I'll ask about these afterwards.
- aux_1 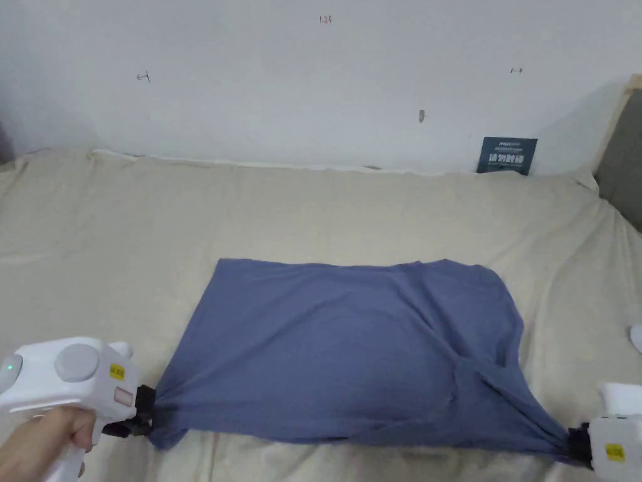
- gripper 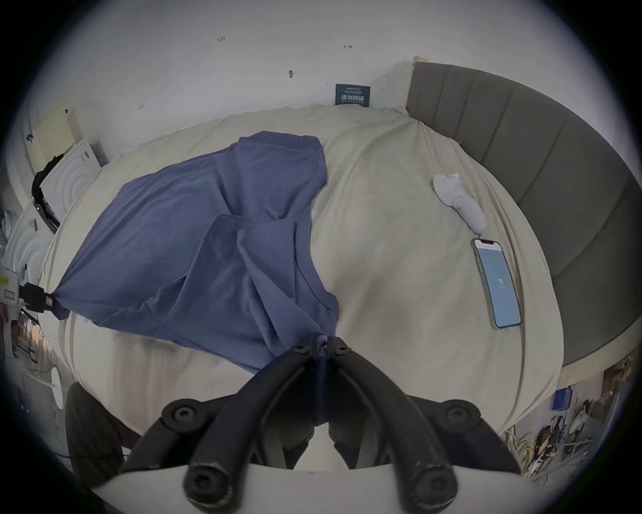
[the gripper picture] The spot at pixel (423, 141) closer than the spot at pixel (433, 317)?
Nope
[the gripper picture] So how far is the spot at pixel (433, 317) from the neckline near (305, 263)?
About 15.6 cm apart.
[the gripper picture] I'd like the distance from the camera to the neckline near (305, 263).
Its depth is about 21.1 cm.
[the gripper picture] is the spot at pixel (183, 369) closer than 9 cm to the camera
Nope
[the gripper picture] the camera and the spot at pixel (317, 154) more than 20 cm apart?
Yep
